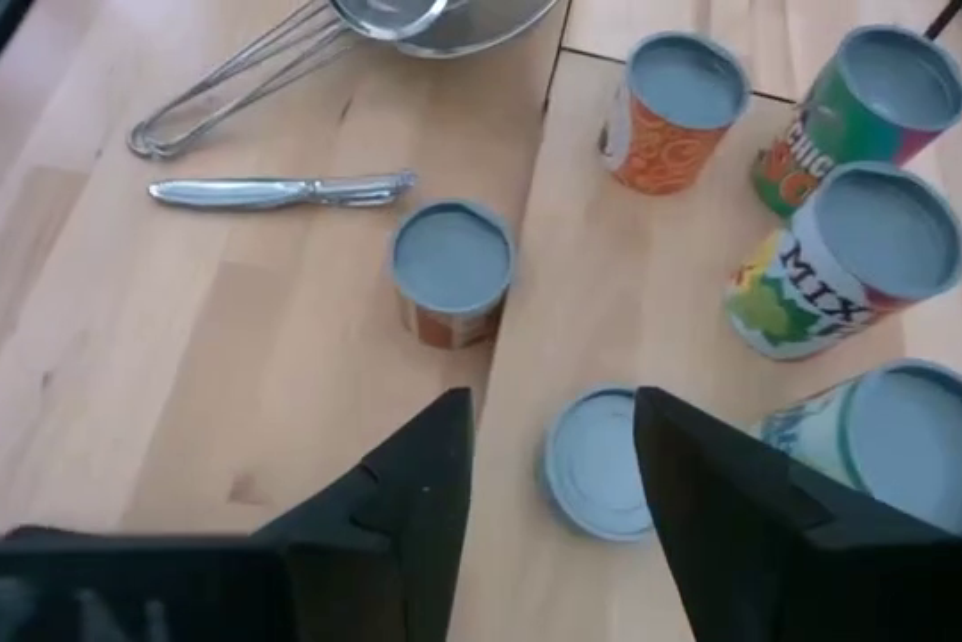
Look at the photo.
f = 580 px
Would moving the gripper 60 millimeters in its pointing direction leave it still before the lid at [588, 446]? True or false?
true
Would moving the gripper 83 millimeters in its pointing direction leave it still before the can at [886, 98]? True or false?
true
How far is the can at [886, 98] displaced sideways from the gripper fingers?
6.8 inches right
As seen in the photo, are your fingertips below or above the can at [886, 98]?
below
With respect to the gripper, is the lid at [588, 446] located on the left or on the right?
right
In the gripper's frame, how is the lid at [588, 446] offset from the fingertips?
1.1 inches right, 3.3 inches down, 4.7 inches forward
